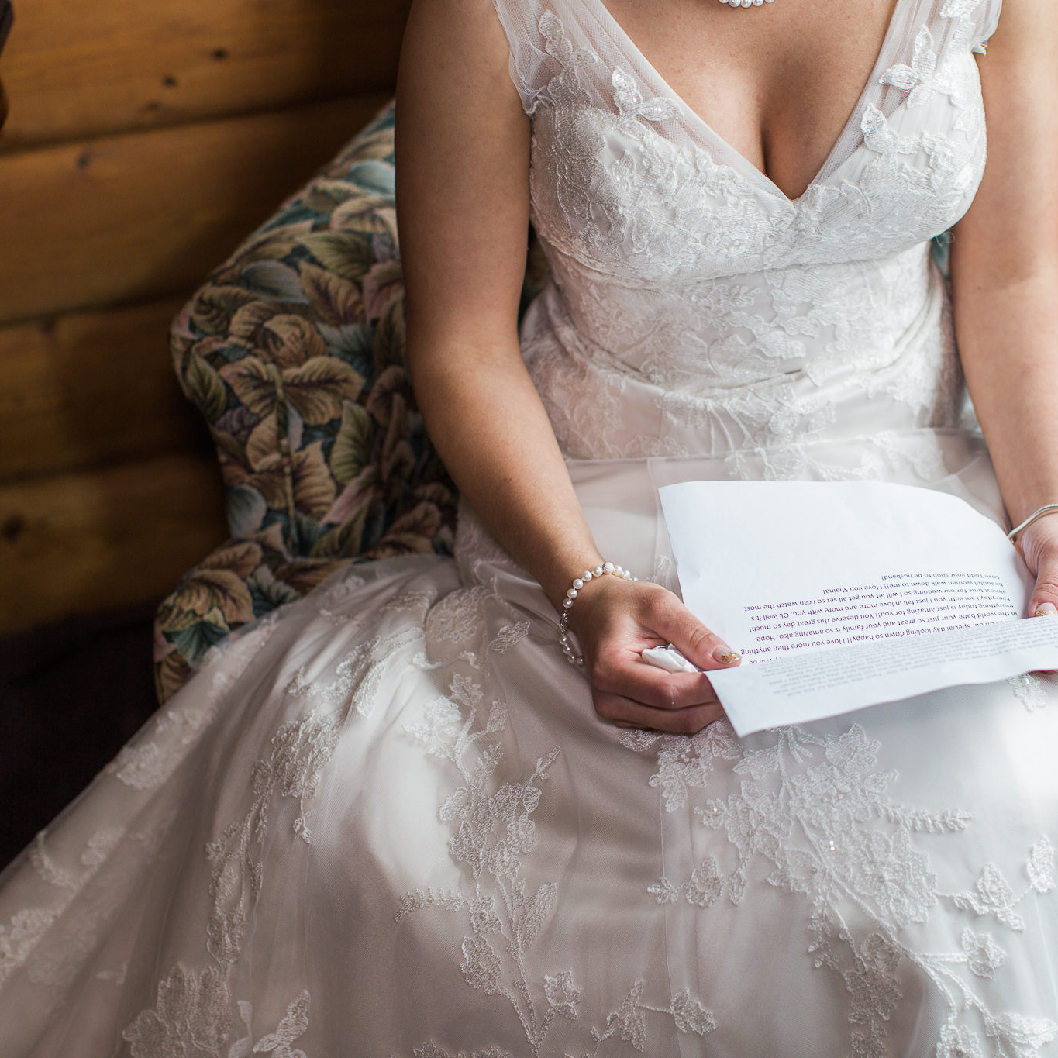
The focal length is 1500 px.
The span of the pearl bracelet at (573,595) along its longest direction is 6.0 centimeters.
